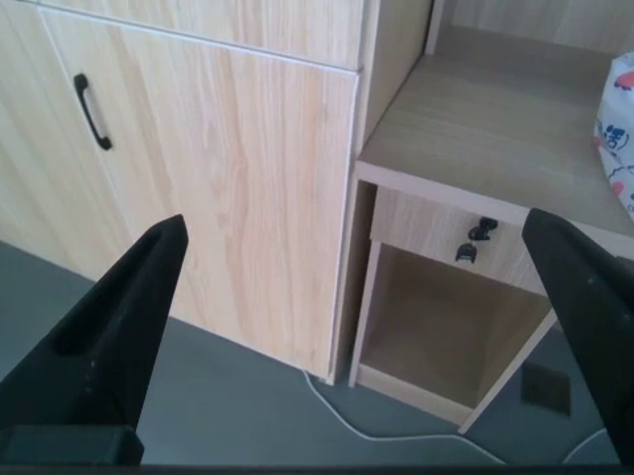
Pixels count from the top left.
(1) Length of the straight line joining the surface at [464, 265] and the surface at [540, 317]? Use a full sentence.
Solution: The surface at [540, 317] lies at a distance from the surface at [464, 265] of about 0.154 m.
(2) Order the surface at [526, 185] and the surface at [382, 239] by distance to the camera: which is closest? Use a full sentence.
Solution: Of the surface at [526, 185] and the surface at [382, 239], the camera is closer to the surface at [526, 185].
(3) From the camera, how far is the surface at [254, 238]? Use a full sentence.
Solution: From the lens, the surface at [254, 238] is about 0.695 m away.
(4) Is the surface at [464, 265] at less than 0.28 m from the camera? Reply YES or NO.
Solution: NO
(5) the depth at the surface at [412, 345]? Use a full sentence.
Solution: The surface at [412, 345] lies at roughly 0.952 m from the camera.
